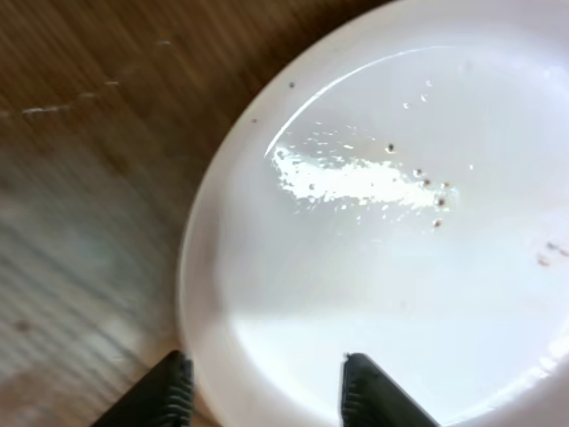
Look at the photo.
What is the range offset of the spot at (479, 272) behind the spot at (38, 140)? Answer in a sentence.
Along the optical axis, the spot at (479, 272) lies beyond the spot at (38, 140) by 31 mm.
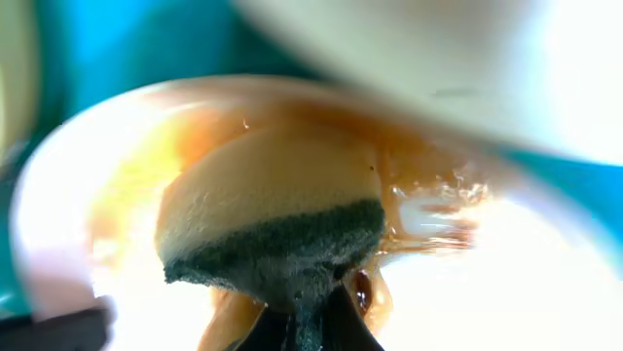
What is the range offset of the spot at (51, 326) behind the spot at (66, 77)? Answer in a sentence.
Along the optical axis, the spot at (51, 326) lies beyond the spot at (66, 77) by 31 mm.
